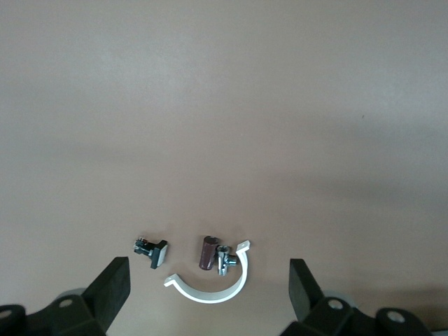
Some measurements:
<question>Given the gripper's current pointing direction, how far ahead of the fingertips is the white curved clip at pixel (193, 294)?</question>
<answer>About 382 millimetres</answer>
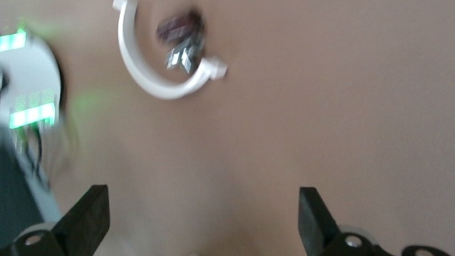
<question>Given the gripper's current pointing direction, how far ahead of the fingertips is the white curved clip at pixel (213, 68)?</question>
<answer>About 242 millimetres</answer>
